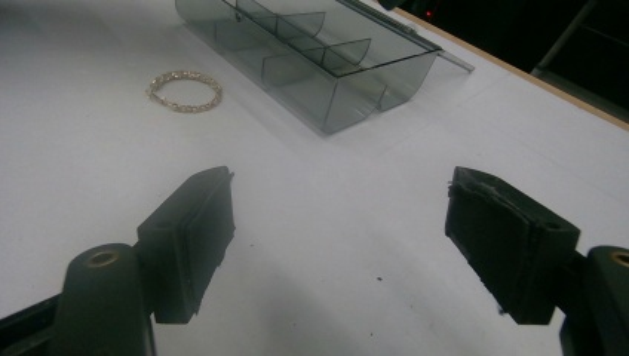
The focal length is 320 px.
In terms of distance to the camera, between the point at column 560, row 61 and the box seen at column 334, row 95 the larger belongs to the point at column 560, row 61.
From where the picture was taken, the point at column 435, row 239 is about 16.9cm away.
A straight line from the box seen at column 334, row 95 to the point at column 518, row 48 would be 159.8cm long.
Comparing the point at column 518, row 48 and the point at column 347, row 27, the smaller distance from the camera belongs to the point at column 347, row 27.
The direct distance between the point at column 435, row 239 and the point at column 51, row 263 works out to 16.9cm.
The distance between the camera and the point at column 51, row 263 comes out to 11.9cm.
